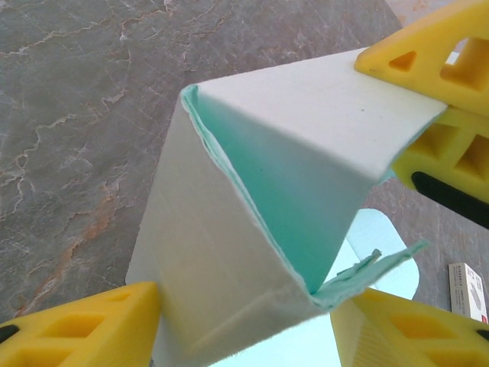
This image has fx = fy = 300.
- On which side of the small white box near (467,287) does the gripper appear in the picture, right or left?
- left
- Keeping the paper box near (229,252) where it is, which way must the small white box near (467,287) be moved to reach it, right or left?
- left
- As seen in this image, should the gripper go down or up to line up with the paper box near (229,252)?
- up
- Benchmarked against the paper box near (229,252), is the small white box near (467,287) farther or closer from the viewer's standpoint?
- farther
